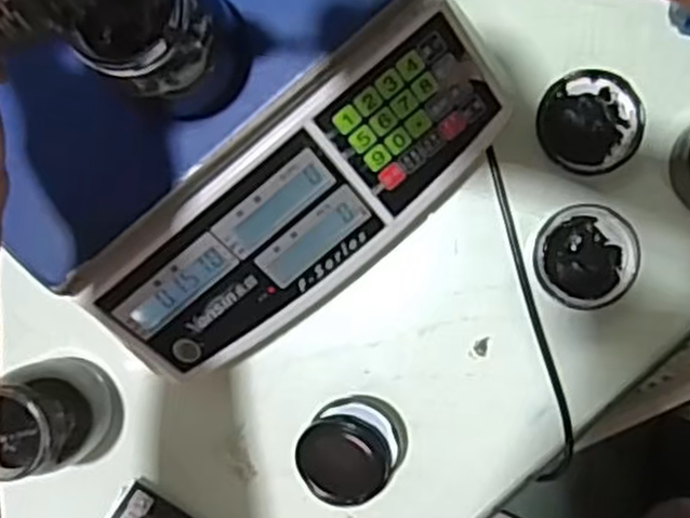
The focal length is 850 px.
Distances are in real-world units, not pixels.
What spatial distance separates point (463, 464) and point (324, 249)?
0.172 m

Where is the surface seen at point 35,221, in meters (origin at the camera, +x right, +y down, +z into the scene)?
(-0.157, -0.019, 0.437)

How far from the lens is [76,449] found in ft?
1.734

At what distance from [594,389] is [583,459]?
1.986 feet

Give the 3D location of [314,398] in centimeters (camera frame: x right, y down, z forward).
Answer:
(-2.0, 9.2, 56.0)

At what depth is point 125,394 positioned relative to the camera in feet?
1.890

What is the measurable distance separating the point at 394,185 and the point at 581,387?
0.184m

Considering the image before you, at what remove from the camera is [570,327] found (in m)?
0.545

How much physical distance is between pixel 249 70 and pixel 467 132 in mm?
135

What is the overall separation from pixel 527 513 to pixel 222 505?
0.694m

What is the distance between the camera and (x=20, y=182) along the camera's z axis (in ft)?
1.411

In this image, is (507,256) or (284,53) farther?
(507,256)

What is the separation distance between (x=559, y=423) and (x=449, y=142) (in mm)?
191

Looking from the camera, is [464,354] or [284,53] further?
[464,354]

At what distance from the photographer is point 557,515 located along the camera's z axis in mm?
1134

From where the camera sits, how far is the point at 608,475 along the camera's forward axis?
3.619 feet

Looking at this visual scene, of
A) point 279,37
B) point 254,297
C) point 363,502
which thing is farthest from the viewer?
point 363,502

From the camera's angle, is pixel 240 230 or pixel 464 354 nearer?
pixel 240 230

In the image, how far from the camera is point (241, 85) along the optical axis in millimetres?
440

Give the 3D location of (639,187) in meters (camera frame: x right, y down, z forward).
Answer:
(0.186, -0.045, 0.535)

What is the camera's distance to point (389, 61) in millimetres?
456

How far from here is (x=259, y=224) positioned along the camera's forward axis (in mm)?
483

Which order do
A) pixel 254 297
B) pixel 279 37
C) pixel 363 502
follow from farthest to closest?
pixel 363 502, pixel 254 297, pixel 279 37
